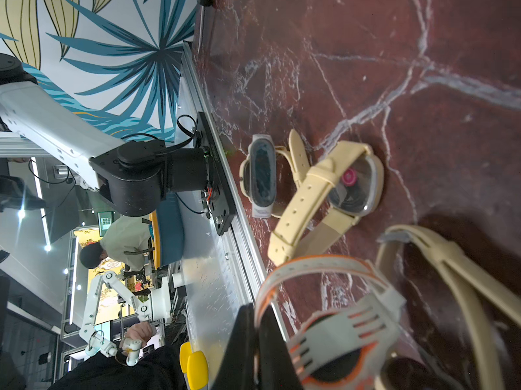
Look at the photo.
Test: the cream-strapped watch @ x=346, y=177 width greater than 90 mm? no
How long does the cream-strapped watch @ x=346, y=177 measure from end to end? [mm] Best guess, 74 mm.
